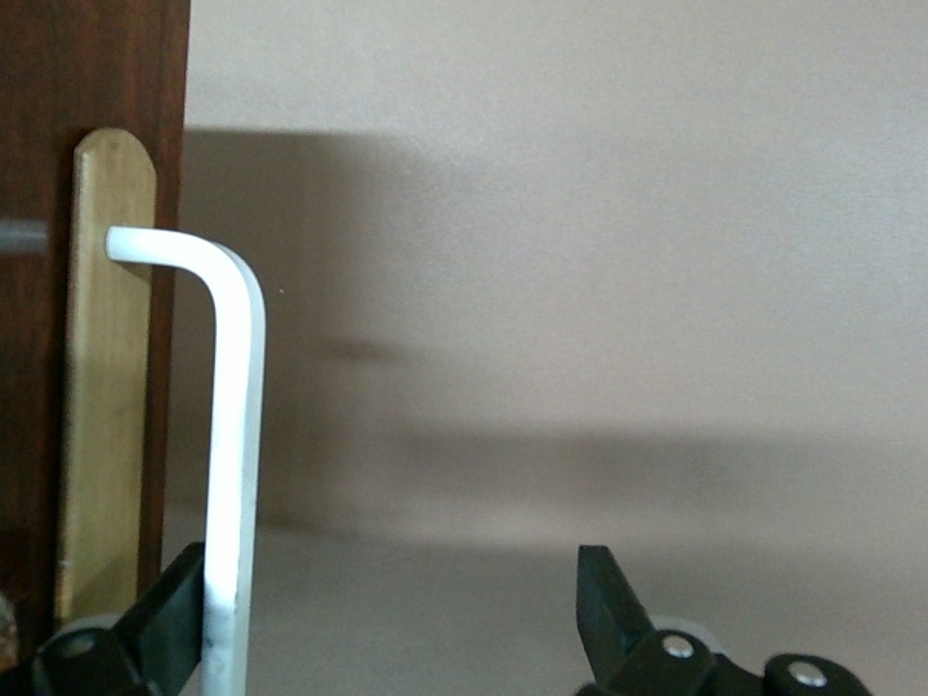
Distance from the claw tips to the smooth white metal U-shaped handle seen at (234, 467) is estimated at 0.06 metres.
